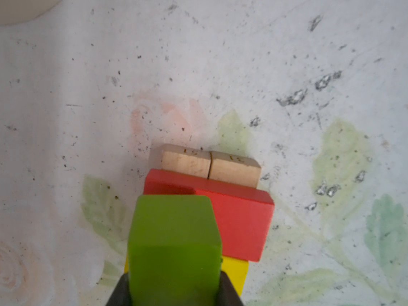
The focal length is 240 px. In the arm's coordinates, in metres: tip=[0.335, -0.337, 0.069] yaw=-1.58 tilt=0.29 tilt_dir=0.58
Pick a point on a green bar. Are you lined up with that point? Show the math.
Green bar: pixel (174, 252)
Going straight down, the gripper lands at: (172, 291)
Gap right in the image ≈ 0.004 m
Gap up in the image ≈ 0.027 m
Image right, in the arm's axes = (cos(yaw), sin(yaw)) = (cos(-1.58), sin(-1.58)) = (-0.009, -1.000)
Image up, in the arm's axes = (-sin(yaw), cos(yaw)) = (1.000, -0.009)
Move = gap right × image right + gap up × image up = 0.004 × (-0.009, -1.000) + 0.027 × (1.000, -0.009) = (0.027, -0.004) m
Target = tip + move = (0.335, -0.337) + (0.027, -0.004) = (0.362, -0.341) m
Distance to move = √(0.027² + (-0.004)²) = 0.027 m
Lined up (within 0.02 m)? 0.027 ≥ 0.02, so no
